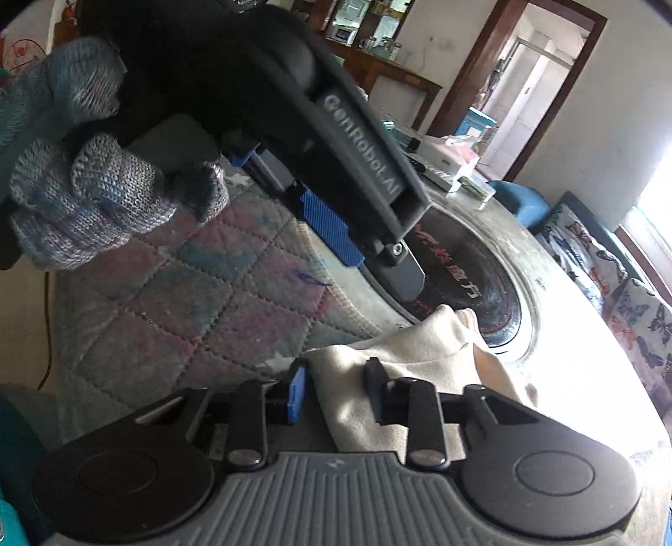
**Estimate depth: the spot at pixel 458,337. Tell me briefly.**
0.209 m or so.

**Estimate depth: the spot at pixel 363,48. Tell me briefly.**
2.122 m or so.

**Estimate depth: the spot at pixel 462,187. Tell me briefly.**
0.528 m or so.

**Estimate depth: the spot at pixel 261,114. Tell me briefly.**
0.074 m or so.

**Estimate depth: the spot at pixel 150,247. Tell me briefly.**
0.195 m or so.

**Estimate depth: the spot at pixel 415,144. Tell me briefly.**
0.522 m or so.

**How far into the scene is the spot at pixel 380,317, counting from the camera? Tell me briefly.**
It's 0.235 m away.

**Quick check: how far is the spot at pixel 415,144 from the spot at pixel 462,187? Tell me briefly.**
Roughly 0.120 m in a straight line.

